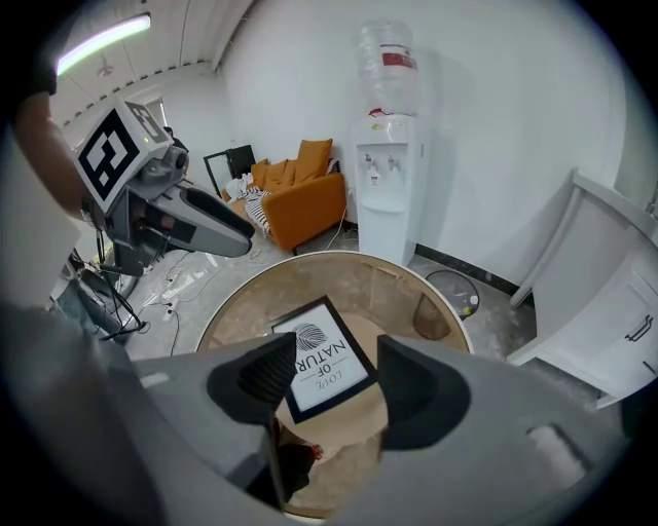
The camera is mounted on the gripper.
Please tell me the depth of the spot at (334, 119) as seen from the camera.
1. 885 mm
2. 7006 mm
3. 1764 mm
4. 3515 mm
1
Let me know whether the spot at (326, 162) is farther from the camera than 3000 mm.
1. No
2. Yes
1
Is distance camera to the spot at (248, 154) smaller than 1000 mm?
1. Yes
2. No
2
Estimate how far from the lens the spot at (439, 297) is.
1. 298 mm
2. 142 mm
1
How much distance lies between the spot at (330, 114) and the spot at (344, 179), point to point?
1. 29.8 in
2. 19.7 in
2
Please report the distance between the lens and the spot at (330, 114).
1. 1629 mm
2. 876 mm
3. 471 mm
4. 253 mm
2
